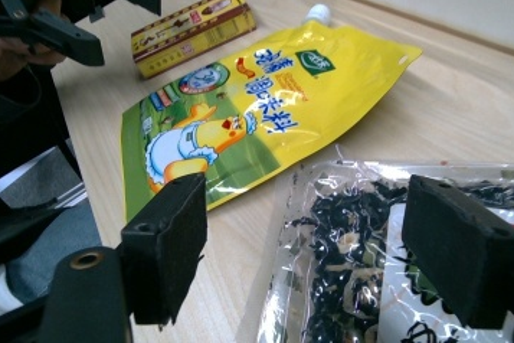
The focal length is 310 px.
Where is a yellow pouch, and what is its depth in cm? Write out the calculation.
Pixel: (258, 105)
Endpoints: (122, 181), (393, 41)
Size in pixels = sqrt((393 - 122)^2 + (181 - 41)^2) = 305 px
True size ≈ 20.0 cm
Depth = focal length * true size / size in pixels = 310 * 20.0 / 305 = 20.3 cm
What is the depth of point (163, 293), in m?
0.068
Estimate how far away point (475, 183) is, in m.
0.146
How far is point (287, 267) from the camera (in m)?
0.160
